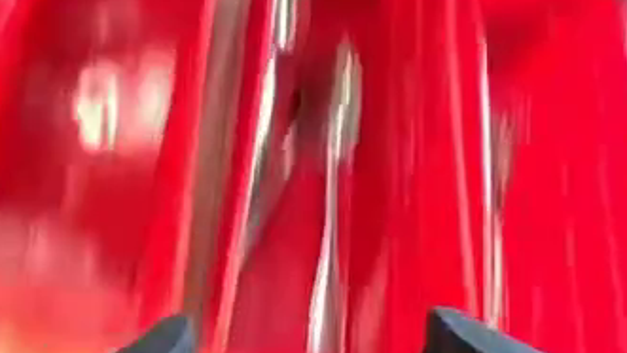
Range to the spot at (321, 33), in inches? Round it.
The camera is 16 in from the spot at (321, 33).
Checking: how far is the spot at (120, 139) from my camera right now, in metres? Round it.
Looks like 0.33 m.
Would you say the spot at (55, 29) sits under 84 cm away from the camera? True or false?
True
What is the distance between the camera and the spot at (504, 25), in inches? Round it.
Its depth is about 17 in.
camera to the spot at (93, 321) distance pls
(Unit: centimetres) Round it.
Depth: 24 cm.
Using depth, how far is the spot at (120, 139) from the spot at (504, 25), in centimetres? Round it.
Somewhere around 26 cm.
